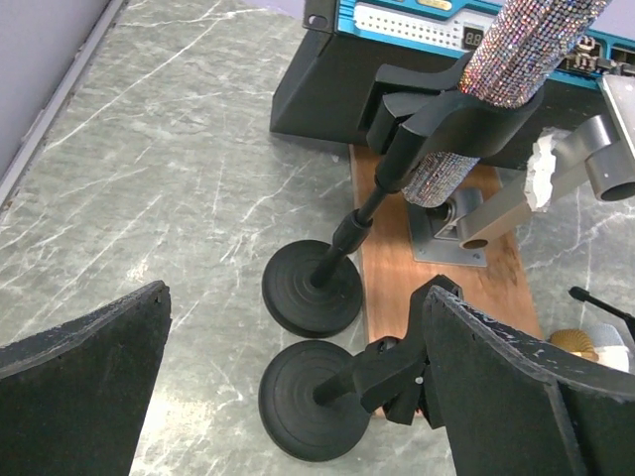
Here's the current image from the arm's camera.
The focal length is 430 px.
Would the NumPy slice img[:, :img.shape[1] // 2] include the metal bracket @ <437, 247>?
No.

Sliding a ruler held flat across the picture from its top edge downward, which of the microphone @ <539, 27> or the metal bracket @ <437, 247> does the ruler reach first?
The microphone.

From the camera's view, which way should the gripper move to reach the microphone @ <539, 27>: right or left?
Right.

